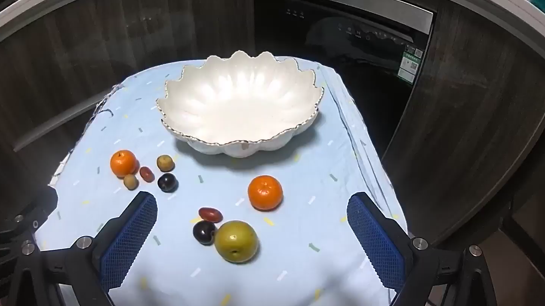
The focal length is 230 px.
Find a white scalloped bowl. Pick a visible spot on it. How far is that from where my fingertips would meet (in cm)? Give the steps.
Where the fingertips would meet: pixel (254, 187), depth ~ 12.9 cm
White scalloped bowl: pixel (241, 104), depth ~ 45.7 cm
Forward = object depth - fingertip depth = 45.7 - 12.9 = 32.8 cm
Right of the fingertips ~ -2.2 cm
Down from the fingertips ~ -7.3 cm
Distance = sqrt(forward**2 + right**2 + down**2) = sqrt(32.8**2 + (-2.2)**2 + (-7.3)**2) = 33.7 cm
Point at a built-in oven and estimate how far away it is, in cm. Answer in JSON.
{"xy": [371, 37], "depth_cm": 47.1}
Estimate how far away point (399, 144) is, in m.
0.525
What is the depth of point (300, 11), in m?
0.611
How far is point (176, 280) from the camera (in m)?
0.211
